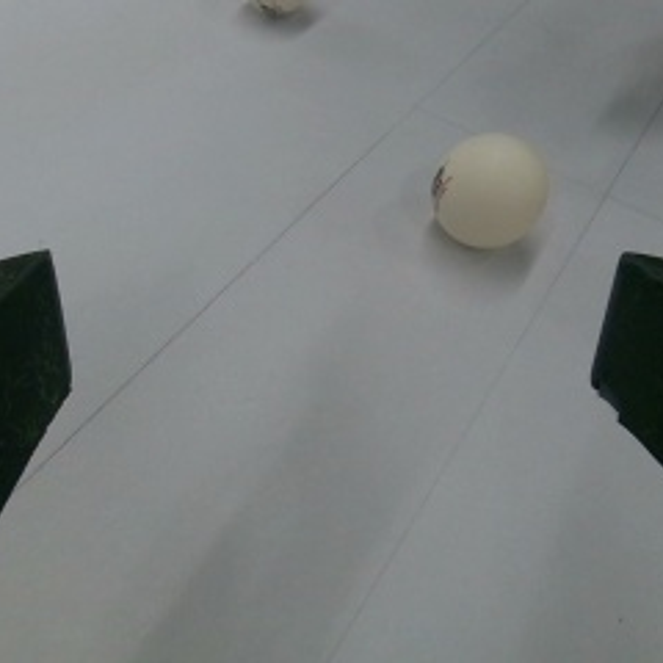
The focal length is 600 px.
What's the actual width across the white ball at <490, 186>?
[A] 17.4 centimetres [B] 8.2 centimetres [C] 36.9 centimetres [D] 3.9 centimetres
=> [D]
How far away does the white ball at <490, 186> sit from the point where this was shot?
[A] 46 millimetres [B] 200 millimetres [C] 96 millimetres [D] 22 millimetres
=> [B]
